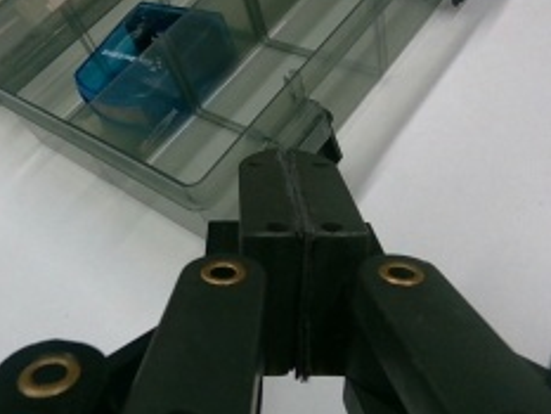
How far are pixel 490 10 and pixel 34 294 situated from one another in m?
0.216

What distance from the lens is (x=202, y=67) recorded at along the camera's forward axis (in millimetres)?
214

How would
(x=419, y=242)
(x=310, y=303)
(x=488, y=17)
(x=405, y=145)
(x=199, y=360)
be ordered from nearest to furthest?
(x=199, y=360), (x=310, y=303), (x=419, y=242), (x=405, y=145), (x=488, y=17)

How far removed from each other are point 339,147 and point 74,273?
0.352 feet

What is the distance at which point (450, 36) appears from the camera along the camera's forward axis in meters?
0.217

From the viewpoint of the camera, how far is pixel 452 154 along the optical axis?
18.1cm

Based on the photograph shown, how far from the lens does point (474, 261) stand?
157 millimetres

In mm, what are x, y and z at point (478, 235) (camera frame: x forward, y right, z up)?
(162, 63, -9)

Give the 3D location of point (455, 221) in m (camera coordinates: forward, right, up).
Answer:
(0.166, 0.057, -0.005)

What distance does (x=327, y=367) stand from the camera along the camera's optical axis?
0.296ft

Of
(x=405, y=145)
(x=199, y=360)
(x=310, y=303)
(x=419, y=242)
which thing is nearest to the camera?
(x=199, y=360)

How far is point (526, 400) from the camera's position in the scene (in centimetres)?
5.5

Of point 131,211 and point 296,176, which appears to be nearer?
point 296,176

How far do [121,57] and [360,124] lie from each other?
0.353 ft

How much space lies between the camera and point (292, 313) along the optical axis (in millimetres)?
88

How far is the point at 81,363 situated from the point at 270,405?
9.4 cm

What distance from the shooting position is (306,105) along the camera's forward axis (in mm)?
161

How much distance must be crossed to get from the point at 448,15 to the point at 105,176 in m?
0.161

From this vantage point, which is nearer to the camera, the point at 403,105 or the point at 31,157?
the point at 403,105

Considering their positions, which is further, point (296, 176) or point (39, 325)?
point (39, 325)

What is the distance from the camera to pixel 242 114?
0.216 meters

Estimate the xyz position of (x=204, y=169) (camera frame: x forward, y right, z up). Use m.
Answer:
(0.203, -0.028, 0.015)

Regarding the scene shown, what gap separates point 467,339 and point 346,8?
20.7 centimetres
